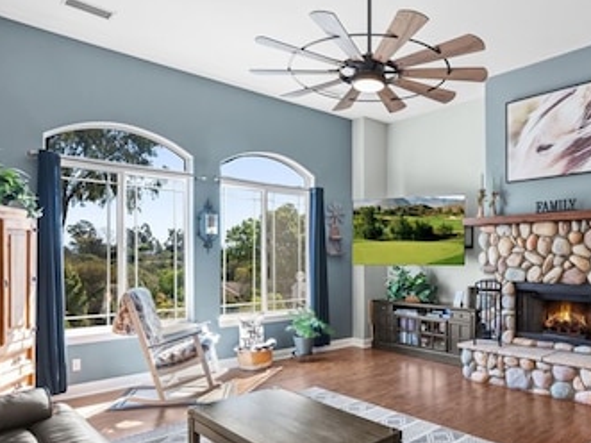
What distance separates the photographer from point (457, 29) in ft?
13.3

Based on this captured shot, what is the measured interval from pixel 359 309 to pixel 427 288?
1058mm

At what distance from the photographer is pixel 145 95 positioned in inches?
204

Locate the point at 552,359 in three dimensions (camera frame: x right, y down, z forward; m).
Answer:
(2.37, 1.27, 3.90)

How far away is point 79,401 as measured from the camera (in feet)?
14.5

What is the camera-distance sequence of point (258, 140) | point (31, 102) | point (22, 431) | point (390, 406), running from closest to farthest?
point (22, 431)
point (390, 406)
point (31, 102)
point (258, 140)

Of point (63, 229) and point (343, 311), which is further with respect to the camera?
point (343, 311)

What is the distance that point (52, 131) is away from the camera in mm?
4668

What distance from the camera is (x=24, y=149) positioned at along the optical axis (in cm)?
454

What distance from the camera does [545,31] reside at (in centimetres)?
398

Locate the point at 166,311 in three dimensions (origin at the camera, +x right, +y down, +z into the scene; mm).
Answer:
(-1329, 998, 5268)

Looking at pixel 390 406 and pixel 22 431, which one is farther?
pixel 390 406

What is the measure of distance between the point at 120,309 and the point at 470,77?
3721 millimetres

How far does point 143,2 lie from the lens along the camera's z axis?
4.06 meters

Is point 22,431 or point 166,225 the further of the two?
point 166,225

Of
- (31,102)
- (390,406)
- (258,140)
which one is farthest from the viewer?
(258,140)

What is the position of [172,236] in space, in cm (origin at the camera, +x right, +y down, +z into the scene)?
(-127, 19, 535)

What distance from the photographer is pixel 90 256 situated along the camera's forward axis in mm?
4888

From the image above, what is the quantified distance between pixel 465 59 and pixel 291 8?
6.29 feet

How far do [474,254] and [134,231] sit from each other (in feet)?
13.1

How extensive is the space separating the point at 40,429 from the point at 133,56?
12.4 feet

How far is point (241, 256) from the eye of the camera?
5.93 metres

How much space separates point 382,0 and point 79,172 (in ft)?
10.6
